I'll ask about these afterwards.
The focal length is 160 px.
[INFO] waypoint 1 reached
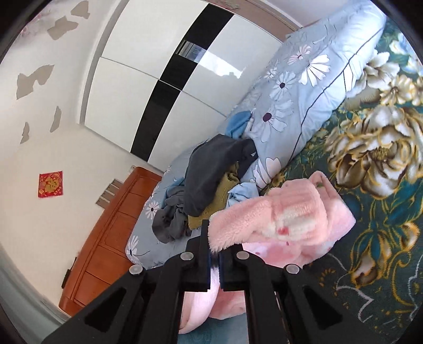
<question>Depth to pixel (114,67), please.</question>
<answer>1.30 metres.</answer>
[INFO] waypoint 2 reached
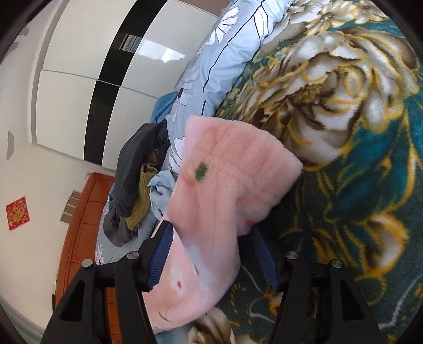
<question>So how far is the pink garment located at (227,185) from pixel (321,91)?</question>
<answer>0.11 metres.</answer>
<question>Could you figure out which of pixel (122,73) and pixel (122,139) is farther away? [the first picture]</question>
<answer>Pixel (122,139).</answer>
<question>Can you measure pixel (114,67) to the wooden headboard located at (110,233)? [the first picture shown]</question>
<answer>1.80 metres.</answer>
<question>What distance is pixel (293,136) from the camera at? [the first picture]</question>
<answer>0.32 metres.</answer>
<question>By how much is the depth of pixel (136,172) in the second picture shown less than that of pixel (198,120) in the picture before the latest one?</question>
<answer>1.28 metres.</answer>
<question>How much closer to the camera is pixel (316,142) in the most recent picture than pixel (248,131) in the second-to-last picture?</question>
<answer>0.52 metres.</answer>
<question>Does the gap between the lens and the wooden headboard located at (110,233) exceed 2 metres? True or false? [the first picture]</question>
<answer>False.</answer>
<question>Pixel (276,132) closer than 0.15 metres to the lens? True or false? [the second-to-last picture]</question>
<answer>False.</answer>
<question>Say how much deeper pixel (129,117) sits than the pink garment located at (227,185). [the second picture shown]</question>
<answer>1.36 metres.</answer>
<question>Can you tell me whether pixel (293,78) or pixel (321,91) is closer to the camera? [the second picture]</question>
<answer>Pixel (321,91).</answer>
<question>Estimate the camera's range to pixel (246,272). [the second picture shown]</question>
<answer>0.12 metres.</answer>
